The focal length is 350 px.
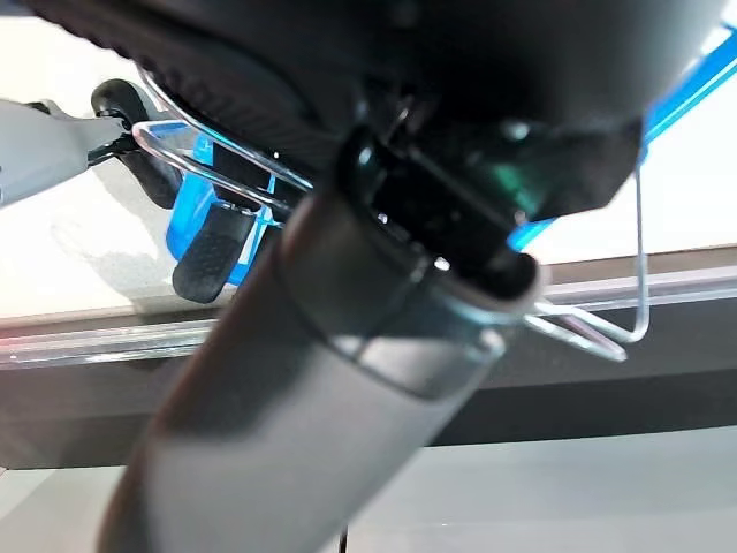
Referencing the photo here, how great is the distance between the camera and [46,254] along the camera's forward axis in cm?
61.3

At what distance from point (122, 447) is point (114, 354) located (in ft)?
0.823

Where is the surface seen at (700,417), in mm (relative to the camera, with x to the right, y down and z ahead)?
(549, 207, 564)

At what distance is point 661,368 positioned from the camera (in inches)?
20.33

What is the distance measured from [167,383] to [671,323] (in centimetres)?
75.6

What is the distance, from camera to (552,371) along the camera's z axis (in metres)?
0.527

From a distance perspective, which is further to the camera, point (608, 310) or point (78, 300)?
point (78, 300)

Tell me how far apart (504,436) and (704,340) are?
32.4 cm

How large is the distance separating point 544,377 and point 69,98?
805mm

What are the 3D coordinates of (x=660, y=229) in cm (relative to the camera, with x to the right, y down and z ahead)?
(45.2, -9.9, 53.6)

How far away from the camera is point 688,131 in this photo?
0.464 meters

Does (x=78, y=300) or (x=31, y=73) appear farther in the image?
(x=78, y=300)

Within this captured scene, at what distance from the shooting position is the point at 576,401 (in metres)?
0.557

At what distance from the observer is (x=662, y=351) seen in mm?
500

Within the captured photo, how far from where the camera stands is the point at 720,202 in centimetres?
51.0

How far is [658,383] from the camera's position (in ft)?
1.744
